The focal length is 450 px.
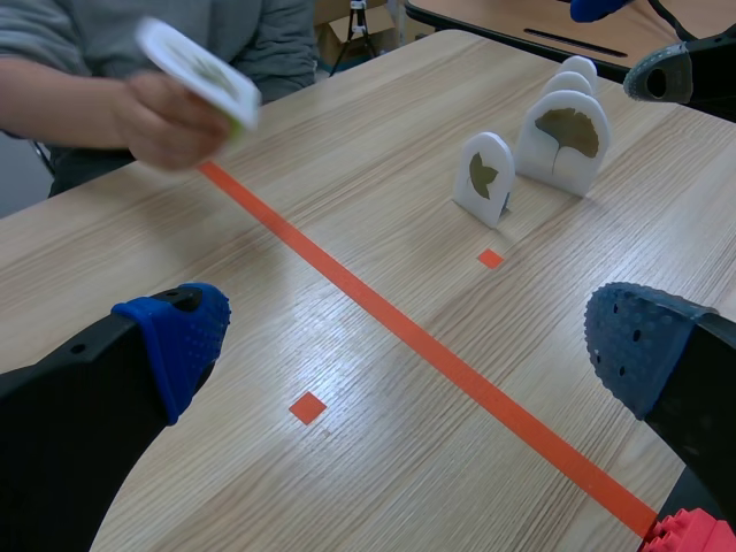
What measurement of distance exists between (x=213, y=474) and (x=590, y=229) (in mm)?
400

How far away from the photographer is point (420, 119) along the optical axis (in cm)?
59.1

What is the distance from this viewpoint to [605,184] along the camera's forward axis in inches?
19.46

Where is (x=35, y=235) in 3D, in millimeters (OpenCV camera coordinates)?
(-342, -51, 453)

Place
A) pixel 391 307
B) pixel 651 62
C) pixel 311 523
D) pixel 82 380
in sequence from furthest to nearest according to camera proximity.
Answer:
pixel 391 307, pixel 311 523, pixel 651 62, pixel 82 380

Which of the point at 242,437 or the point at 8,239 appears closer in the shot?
the point at 242,437

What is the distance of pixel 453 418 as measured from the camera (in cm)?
32.0

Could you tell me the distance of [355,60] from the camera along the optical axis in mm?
2152

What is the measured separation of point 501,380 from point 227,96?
0.949 ft

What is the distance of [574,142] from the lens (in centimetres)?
45.3

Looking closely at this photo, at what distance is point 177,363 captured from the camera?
9.3 cm

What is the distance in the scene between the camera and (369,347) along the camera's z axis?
360 mm

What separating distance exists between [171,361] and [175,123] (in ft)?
1.005

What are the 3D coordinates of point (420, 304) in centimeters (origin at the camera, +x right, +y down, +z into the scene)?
(4.1, 1.6, 38.9)

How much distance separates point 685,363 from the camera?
0.280ft

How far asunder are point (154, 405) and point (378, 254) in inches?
13.65

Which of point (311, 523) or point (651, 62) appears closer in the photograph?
point (651, 62)

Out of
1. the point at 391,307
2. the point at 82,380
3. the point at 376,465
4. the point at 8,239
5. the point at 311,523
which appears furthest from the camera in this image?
the point at 8,239

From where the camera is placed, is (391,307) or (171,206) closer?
(391,307)

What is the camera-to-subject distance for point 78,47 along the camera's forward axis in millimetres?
506

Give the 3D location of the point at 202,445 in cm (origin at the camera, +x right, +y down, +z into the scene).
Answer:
(-11.7, 11.1, 31.0)

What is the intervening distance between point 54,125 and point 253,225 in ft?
0.696
